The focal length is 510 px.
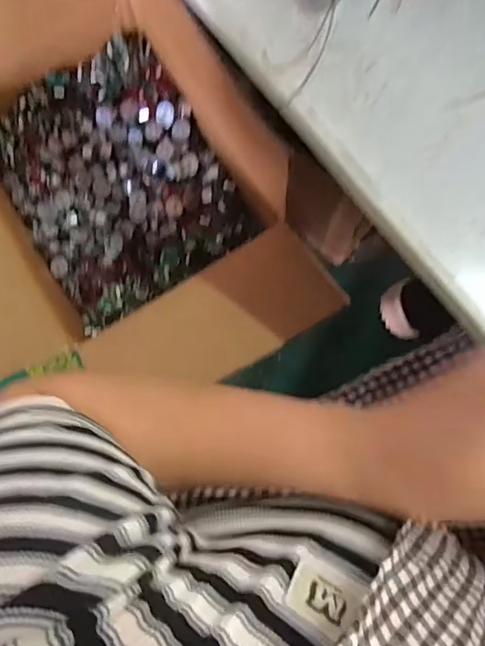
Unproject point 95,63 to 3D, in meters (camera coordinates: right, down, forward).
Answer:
(-0.193, -0.329, 0.675)

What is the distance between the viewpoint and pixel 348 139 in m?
0.334

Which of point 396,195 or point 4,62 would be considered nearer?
point 396,195

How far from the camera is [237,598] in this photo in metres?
0.178

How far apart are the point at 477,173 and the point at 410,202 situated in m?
0.040

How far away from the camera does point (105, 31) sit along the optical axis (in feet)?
2.159

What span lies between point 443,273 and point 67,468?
0.791 ft

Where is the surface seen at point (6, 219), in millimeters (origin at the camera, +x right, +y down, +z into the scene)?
(-275, -119, 577)

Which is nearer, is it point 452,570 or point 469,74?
point 452,570

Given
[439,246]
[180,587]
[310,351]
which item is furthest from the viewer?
[310,351]

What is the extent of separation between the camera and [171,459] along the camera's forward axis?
0.269 metres

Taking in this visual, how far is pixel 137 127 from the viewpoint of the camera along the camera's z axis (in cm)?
68.1

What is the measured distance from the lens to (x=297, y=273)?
49.8 centimetres

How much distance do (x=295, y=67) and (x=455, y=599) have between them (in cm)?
30.8

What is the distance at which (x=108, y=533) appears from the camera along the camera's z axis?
166mm

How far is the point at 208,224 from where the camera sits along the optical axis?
65.9 cm

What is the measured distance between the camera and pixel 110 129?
674mm

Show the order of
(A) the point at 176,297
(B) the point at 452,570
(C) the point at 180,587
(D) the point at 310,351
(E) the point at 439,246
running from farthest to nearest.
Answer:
(D) the point at 310,351
(A) the point at 176,297
(E) the point at 439,246
(B) the point at 452,570
(C) the point at 180,587

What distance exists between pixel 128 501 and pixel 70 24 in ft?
2.044

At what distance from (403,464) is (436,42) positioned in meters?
0.256

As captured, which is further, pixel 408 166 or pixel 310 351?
pixel 310 351

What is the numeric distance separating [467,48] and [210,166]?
1.249 feet

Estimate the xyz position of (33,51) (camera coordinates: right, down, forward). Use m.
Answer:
(-0.256, -0.326, 0.628)
